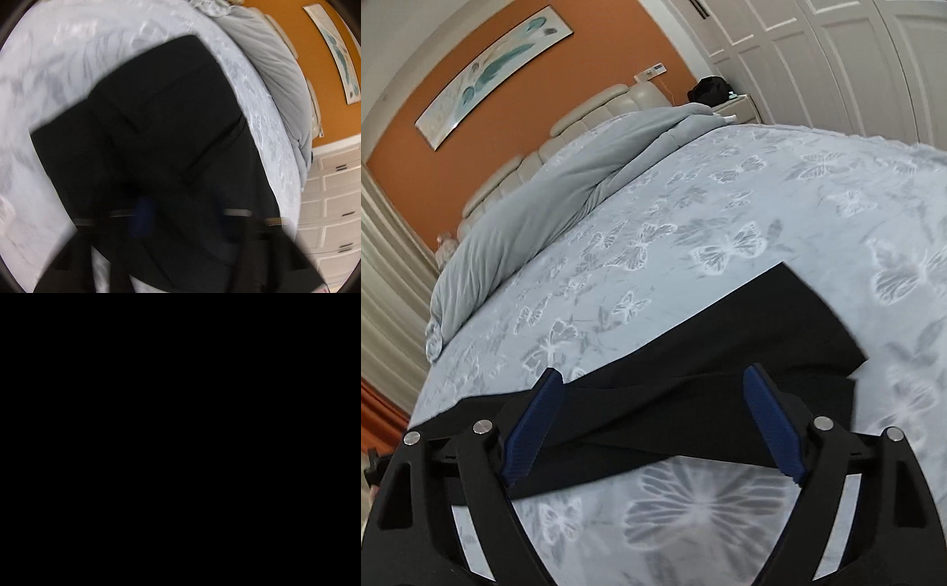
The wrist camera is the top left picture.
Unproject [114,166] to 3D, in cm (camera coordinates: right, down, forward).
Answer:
(-5.4, 1.2, 10.4)

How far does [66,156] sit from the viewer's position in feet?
0.269

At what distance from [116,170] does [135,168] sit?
0.65 inches

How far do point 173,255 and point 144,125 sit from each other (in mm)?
125

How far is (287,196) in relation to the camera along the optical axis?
0.495m

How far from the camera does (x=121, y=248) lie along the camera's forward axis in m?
0.083

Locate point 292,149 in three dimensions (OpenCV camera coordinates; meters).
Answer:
(0.859, -0.015, 0.828)

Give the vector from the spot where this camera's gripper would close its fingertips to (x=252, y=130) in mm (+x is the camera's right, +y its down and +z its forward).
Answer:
(181, -87, 189)

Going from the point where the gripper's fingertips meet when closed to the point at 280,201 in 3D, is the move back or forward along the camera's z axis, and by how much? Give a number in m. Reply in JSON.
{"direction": "forward", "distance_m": 0.265}

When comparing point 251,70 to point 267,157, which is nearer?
point 267,157

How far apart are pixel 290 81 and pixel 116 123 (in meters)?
0.858

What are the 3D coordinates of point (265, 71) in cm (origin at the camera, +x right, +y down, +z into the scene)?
(46.1, -44.3, 57.3)

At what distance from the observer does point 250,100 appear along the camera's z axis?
0.368 metres

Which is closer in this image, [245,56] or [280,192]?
[280,192]

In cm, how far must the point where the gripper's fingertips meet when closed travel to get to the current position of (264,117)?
44.6

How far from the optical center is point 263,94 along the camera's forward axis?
52.5 centimetres

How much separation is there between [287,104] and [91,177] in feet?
3.064

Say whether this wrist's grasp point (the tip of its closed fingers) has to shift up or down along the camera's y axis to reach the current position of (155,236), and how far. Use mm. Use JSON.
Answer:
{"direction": "down", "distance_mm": 39}

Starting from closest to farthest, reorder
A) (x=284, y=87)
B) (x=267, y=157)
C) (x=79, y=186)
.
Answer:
1. (x=79, y=186)
2. (x=267, y=157)
3. (x=284, y=87)

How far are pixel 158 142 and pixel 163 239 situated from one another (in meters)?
0.089

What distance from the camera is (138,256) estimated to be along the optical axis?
90 millimetres

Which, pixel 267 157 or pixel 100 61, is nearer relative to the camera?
pixel 100 61

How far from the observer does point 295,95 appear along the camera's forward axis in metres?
0.557

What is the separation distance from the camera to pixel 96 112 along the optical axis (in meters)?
0.102

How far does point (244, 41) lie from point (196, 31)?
415 millimetres

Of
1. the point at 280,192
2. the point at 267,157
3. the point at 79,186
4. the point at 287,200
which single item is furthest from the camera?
the point at 287,200

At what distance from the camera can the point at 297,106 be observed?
596 millimetres
